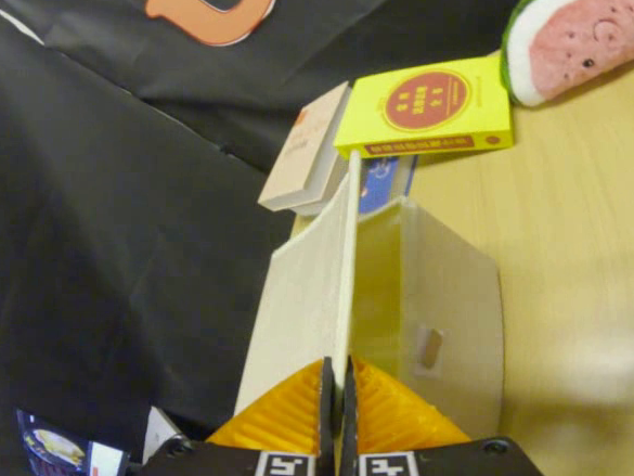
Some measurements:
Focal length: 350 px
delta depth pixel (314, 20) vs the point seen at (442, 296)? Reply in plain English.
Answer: In this image, pixel (314, 20) is behind the point seen at (442, 296) by roughly 34.1 cm.
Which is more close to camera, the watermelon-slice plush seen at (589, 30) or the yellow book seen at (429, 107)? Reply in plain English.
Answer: Comparing the watermelon-slice plush seen at (589, 30) with the yellow book seen at (429, 107), the nearer to the camera is the watermelon-slice plush.
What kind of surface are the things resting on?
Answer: They are on a light wood-coloured tabletop.
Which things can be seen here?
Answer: There is a cream box, a yellow book, other book-like items, a watermelon-slice plush, a black cloth-like backdrop and a gripper with orange fingers.
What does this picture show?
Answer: A gripper with orange fingers is at the edge of an open cream box, with books and a watermelon-slice plush nearby.
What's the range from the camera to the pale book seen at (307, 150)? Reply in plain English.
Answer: From the lens, the pale book seen at (307, 150) is about 59.6 cm away.
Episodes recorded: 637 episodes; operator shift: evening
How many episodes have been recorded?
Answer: 637 episodes have been recorded.
